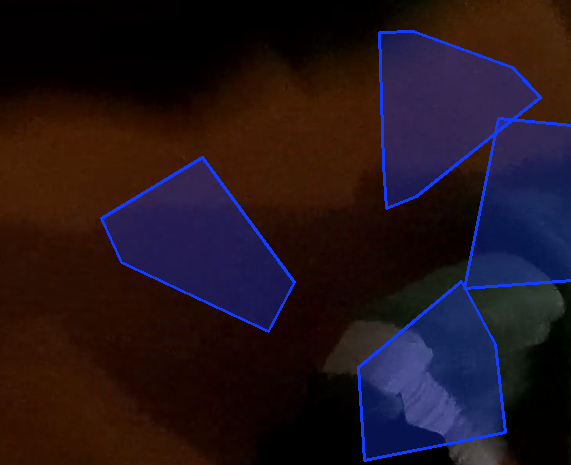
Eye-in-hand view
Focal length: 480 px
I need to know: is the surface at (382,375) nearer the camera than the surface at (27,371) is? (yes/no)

yes

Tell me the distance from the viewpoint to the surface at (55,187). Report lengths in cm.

approx. 15.4 centimeters

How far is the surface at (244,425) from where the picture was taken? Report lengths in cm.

approx. 15.1 centimeters

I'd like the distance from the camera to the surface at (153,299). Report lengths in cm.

approx. 15.5 centimeters

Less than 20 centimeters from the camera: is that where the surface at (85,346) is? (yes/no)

yes

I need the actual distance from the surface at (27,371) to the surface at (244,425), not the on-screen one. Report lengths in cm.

approx. 7.6 centimeters

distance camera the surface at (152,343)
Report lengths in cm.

approx. 15.1 centimeters

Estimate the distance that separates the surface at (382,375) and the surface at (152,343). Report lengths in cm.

approx. 8.4 centimeters

